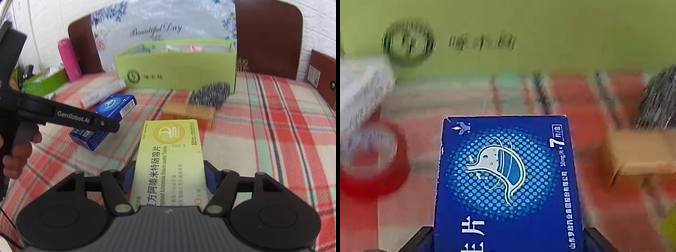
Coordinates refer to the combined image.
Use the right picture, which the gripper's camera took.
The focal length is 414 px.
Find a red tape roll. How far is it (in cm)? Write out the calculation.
Location: (372, 168)
Edge pixels: (344, 193), (404, 133)
Apparent size = sqrt((404 - 344)^2 + (193 - 133)^2) = 85 px
True size: about 4.8 cm
Depth = focal length * true size / apparent size = 414 * 4.8 / 85 = 23.4 cm
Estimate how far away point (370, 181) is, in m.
0.213
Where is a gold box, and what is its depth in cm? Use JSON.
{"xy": [663, 156], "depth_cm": 23.4}
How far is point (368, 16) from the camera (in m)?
0.246
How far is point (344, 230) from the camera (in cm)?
20.6
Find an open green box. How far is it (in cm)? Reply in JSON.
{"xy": [526, 20], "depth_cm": 27.1}
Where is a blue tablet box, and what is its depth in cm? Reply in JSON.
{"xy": [509, 204], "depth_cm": 14.4}
